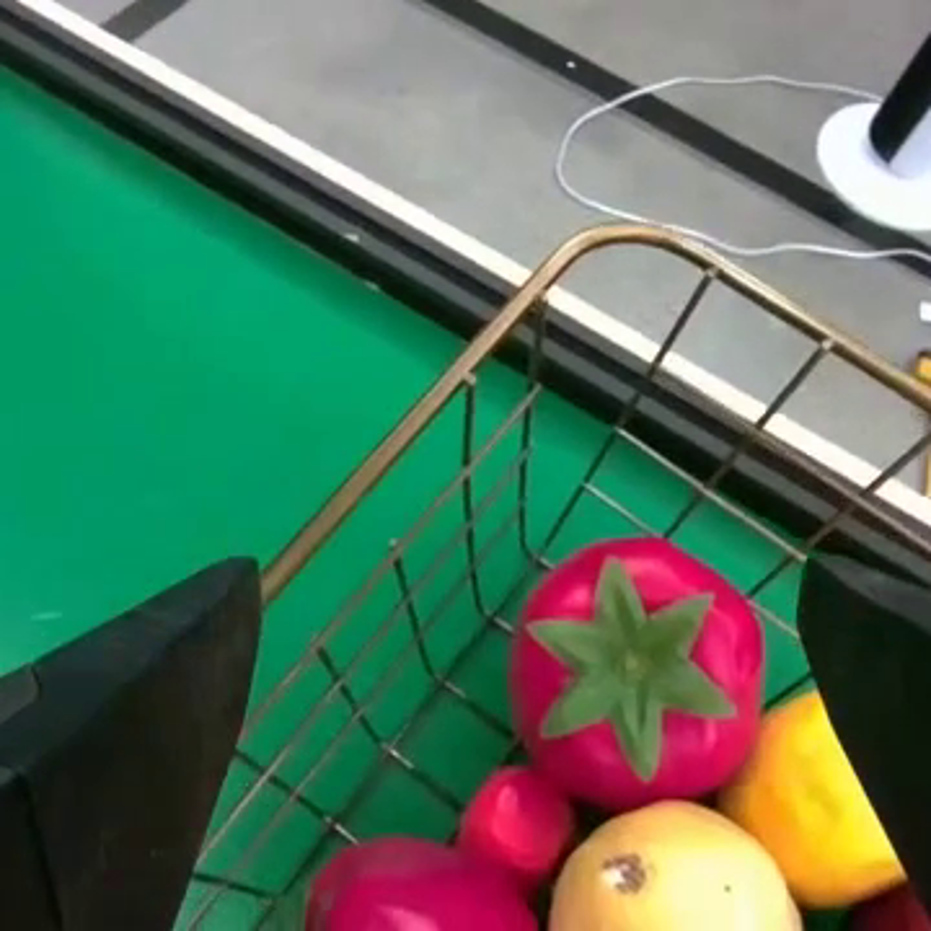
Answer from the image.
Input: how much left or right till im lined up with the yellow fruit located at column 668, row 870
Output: right 3.0 centimetres
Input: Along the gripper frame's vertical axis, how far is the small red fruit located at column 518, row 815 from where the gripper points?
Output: down 10.4 centimetres
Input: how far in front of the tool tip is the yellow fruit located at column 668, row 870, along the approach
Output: 3.8 centimetres
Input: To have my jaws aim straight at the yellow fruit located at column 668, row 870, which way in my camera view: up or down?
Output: down
